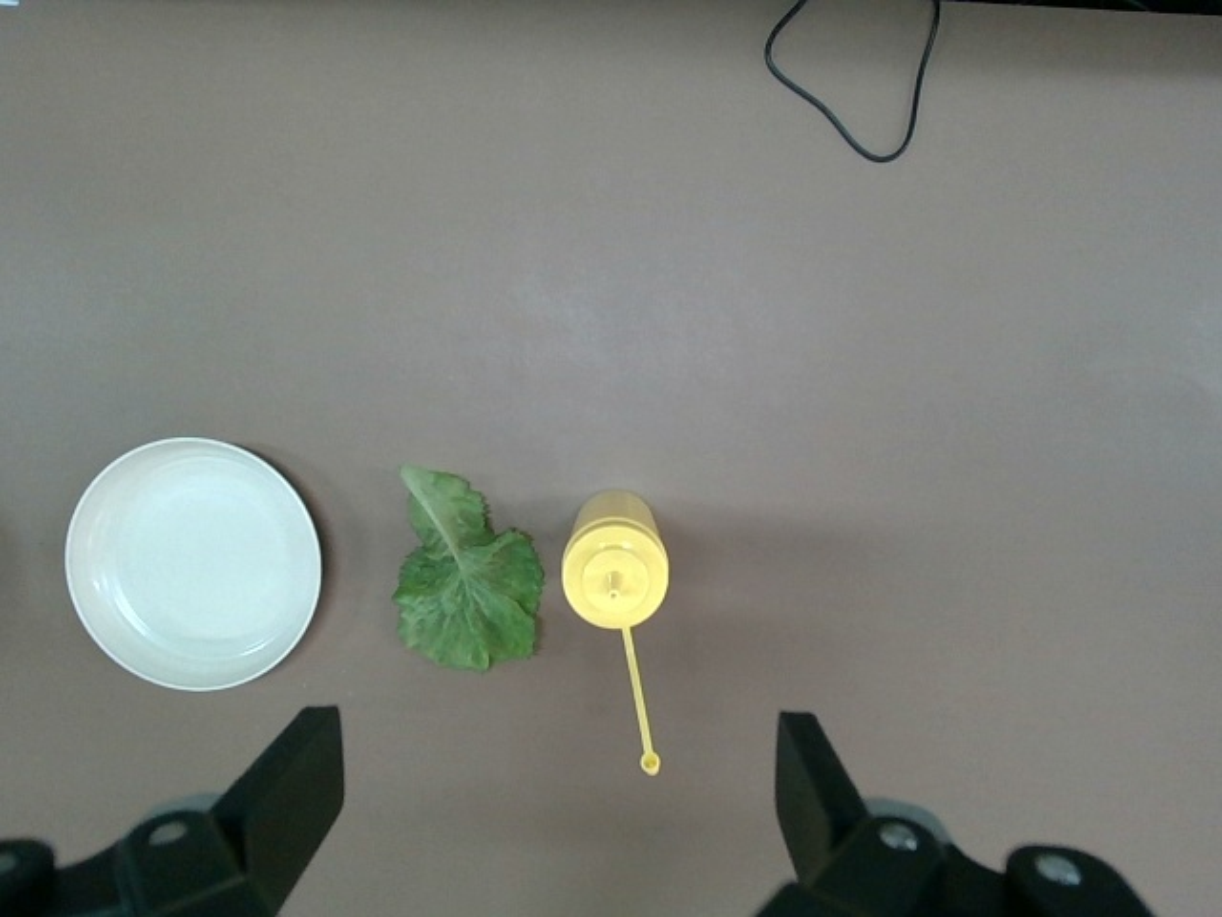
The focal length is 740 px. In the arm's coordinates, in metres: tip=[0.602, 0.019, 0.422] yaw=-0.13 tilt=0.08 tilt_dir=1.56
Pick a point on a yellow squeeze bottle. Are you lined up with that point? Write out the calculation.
Yellow squeeze bottle: pixel (617, 568)
Where the gripper would land: (596, 550)
Offset right in the picture ≈ 0.011 m
Offset up in the picture ≈ -0.010 m
Picture right, in the arm's axes = (cos(yaw), sin(yaw)) = (cos(-0.13), sin(-0.13)) = (0.992, -0.130)
Picture up, in the arm's axes = (-sin(yaw), cos(yaw)) = (0.130, 0.992)
Move = offset right × picture right + offset up × picture up = 0.011 × (0.992, -0.130) + (-0.010) × (0.130, 0.992) = (0.010, -0.011) m
Goal = tip + move = (0.602, 0.019) + (0.010, -0.011) = (0.612, 0.008) m
Distance to move = √(0.010² + (-0.011)²) = 0.015 m
Lined up (within 0.02 m)? 0.015 < 0.02, so yes
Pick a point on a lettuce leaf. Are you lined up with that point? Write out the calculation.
Lettuce leaf: pixel (468, 593)
Where the gripper would land: (596, 550)
Offset right in the picture ≈ -0.104 m
Offset up in the picture ≈ -0.056 m
Picture right, in the arm's axes = (cos(yaw), sin(yaw)) = (cos(-0.13), sin(-0.13)) = (0.992, -0.130)
Picture up, in the arm's axes = (-sin(yaw), cos(yaw)) = (0.130, 0.992)
Move = offset right × picture right + offset up × picture up = -0.104 × (0.992, -0.130) + (-0.056) × (0.130, 0.992) = (-0.110, -0.042) m
Goal = tip + move = (0.602, 0.019) + (-0.110, -0.042) = (0.492, -0.023) m
Distance to move = √((-0.110)² + (-0.042)²) = 0.118 m
Lined up (within 0.02 m)? 0.118 ≥ 0.02, so no
